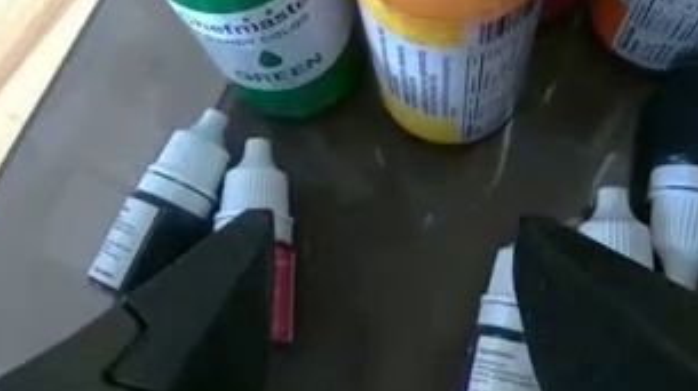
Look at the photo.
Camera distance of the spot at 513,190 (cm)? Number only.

17.5

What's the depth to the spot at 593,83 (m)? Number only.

0.179

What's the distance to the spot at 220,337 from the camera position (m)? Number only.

0.075

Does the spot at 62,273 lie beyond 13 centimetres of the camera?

Yes.

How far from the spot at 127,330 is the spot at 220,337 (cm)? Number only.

1.0

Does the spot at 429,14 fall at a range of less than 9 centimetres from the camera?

No.

